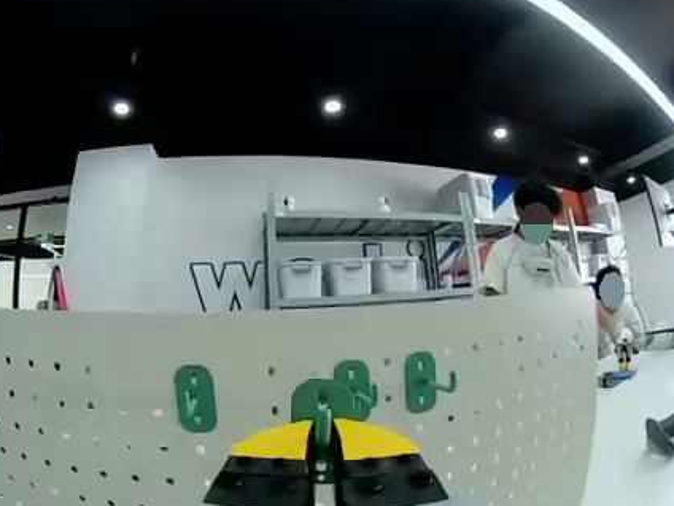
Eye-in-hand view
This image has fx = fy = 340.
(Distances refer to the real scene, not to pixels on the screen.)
direct distance the spot at (587, 397)–the spot at (46, 395) ... 0.50 meters.
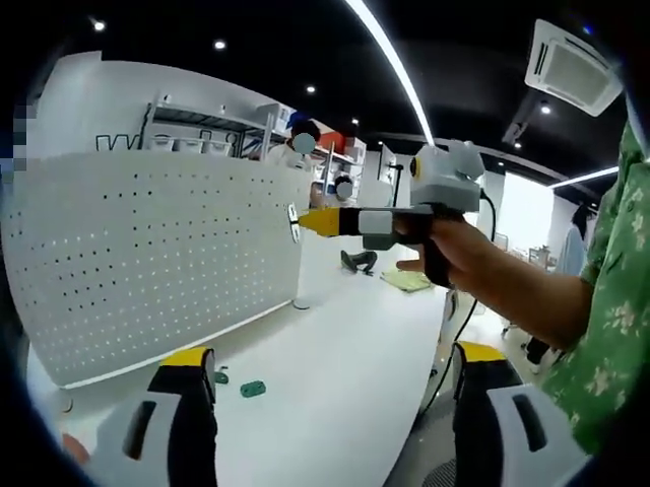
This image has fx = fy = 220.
direct distance the spot at (305, 297)–the spot at (250, 356) ... 0.30 meters.
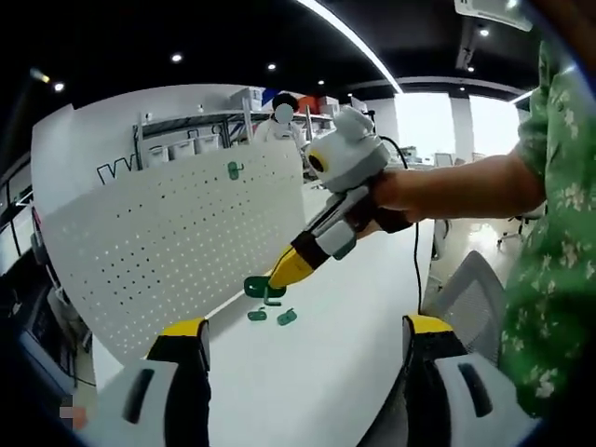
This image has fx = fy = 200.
direct distance the spot at (395, 237)–the spot at (277, 256) ... 0.43 meters.
